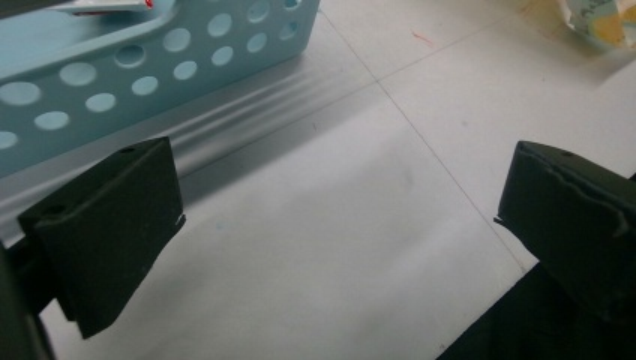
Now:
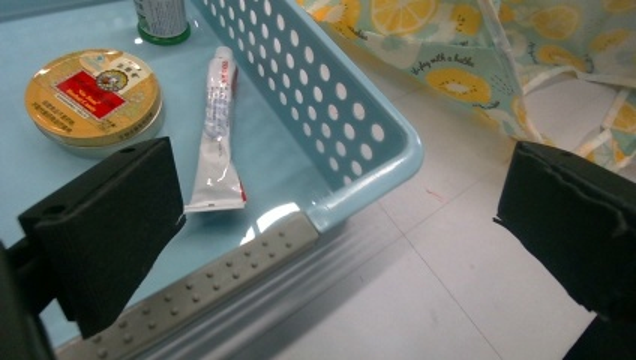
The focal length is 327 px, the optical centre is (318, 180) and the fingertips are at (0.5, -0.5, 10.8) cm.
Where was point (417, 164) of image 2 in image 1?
out of view
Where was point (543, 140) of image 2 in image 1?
out of view
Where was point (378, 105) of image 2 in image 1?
out of view
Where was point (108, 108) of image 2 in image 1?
out of view
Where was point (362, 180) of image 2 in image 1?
out of view
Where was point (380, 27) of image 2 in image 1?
out of view
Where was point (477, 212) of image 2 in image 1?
[478, 63]
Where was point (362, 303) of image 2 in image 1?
[313, 154]
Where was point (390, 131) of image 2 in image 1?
out of view
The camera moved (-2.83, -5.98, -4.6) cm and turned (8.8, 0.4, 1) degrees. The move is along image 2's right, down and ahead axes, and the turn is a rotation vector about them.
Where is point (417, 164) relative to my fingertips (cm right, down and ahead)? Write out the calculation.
Match in image 1: out of view, so can't triangulate
Depth by eye ~ 13.5 cm
Right of the camera = (x - centre x) * depth / focal length = (417 - 318) * 13.5 / 327 = 4.1 cm
Down from the camera = (y - centre y) * depth / focal length = (164 - 180) * 13.5 / 327 = -0.7 cm
Offset = (right, down, depth) - fingertips = (4.1, -0.7, 13.5) - (0.5, -0.5, 10.8) = (3.6, -0.2, 2.7) cm
If I closed now, would that point be between the fingertips? no
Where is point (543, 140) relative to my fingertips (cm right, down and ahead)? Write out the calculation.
Match in image 1: out of view, so can't triangulate
Depth by eye ~ 26.3 cm
Right of the camera ~ 18.4 cm
Down from the camera ~ -3.2 cm
Offset = (right, down, depth) - fingertips = (18.4, -3.2, 26.3) - (0.5, -0.5, 10.8) = (17.9, -2.7, 15.5) cm
If I closed now, would that point be between the fingertips? no
